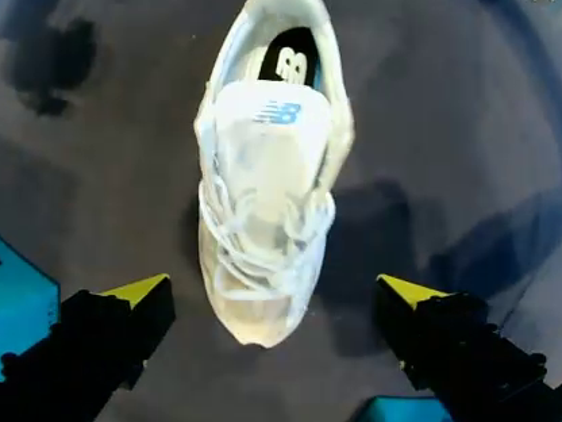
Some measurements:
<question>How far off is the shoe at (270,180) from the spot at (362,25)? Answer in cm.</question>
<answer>I'd say 21.7 centimetres.</answer>
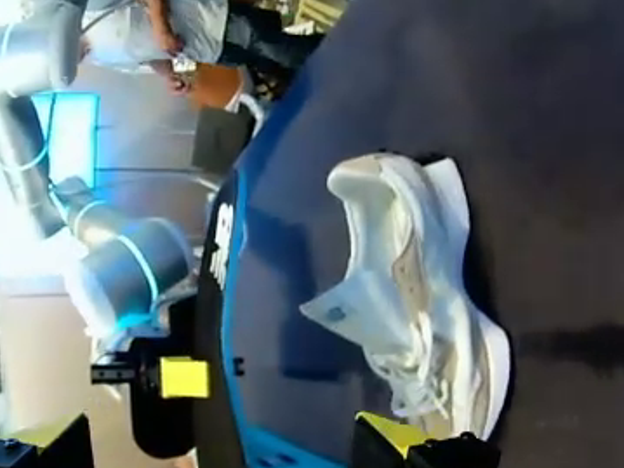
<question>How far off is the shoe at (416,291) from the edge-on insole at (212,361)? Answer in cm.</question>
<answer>I'd say 14.9 centimetres.</answer>
